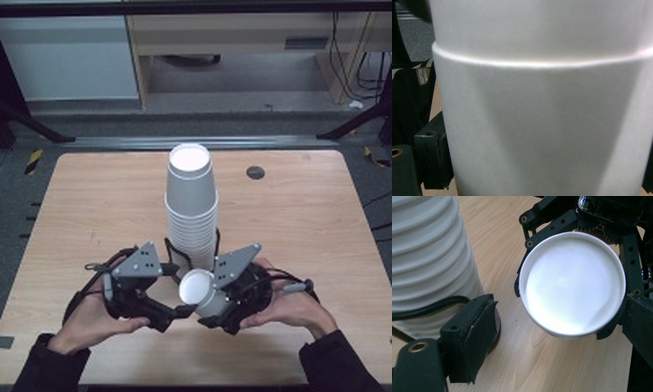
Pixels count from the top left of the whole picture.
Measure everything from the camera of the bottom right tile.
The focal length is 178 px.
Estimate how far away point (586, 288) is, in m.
0.105
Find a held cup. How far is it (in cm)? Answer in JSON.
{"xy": [572, 283], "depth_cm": 10.7}
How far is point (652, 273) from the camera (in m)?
0.136
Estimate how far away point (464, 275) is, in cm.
14.5
